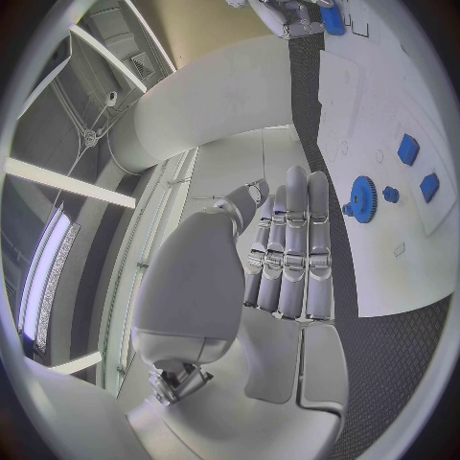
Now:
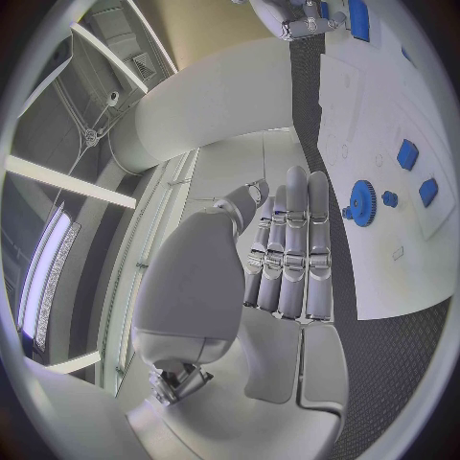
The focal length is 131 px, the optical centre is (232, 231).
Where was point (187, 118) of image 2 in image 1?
[186, 117]
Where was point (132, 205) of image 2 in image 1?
[132, 205]
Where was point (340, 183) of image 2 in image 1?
[340, 179]
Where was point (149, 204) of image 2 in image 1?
[148, 203]
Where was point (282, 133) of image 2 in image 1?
[281, 131]
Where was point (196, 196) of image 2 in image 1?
[196, 196]
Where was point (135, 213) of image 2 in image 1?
[135, 212]
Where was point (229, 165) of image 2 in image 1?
[229, 163]
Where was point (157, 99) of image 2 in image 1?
[156, 98]
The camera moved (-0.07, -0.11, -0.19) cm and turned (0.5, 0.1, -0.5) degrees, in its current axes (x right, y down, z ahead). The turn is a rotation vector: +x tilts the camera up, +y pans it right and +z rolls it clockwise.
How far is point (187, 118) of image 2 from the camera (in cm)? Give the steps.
Match in image 1: (186, 117)
Lens distortion: too large to triangulate
Depth: about 94.6 cm
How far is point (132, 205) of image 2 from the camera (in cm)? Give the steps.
Match in image 1: (132, 205)
Lens distortion: too large to triangulate
Depth: about 130.3 cm
